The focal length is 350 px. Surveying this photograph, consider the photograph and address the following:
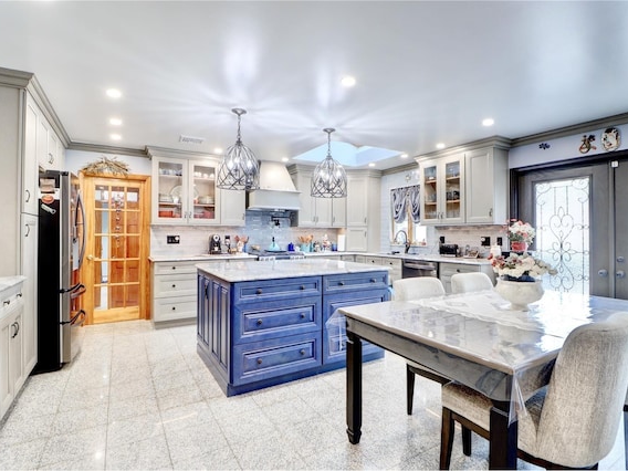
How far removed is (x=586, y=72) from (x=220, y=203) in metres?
4.53

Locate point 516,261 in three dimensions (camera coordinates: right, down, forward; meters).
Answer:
(1.20, 0.15, 2.05)

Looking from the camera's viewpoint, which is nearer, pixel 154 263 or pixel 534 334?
pixel 534 334

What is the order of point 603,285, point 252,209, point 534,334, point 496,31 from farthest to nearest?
point 252,209 → point 603,285 → point 496,31 → point 534,334

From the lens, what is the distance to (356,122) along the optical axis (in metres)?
3.81

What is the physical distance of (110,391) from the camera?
2.73 m

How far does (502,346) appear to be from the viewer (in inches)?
55.3

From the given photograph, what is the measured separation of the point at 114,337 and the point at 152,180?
7.07ft

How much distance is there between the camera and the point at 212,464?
6.12ft

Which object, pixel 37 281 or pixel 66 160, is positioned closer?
pixel 37 281

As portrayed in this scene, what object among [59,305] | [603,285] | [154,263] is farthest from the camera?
[154,263]

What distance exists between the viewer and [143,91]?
3.00 metres

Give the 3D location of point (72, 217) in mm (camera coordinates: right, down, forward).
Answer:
(-2283, -172, 3276)

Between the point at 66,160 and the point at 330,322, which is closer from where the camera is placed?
the point at 330,322

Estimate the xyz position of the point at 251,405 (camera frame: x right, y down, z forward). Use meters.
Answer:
(-0.46, 1.23, 2.52)

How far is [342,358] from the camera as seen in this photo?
3146 millimetres

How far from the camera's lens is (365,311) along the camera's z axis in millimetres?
1999

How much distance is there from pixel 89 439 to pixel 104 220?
3.58 m

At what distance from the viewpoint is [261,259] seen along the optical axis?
513cm

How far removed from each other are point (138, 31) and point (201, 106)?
1.20 metres

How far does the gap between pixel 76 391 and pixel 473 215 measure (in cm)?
468

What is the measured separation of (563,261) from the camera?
4085mm

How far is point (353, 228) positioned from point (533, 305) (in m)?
4.37
